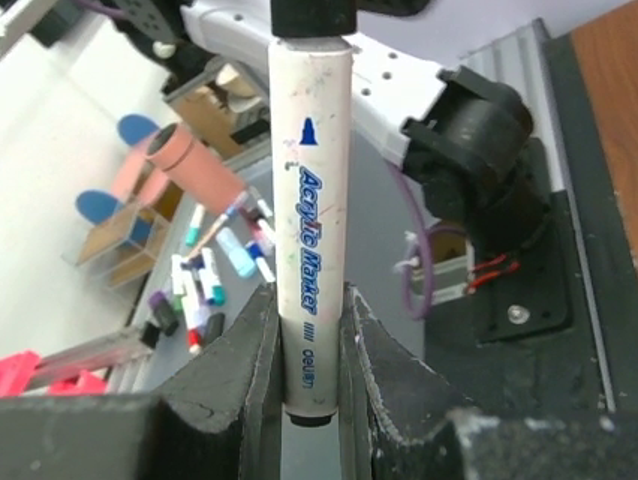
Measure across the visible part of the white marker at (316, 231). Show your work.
True size ≈ 1.2 cm
Opposite edges: (276, 231), (345, 231)
Size in pixels = 345 − 276 = 69 px
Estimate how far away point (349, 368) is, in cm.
9.3
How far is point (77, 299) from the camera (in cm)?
241.2
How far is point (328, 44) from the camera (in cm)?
8.8
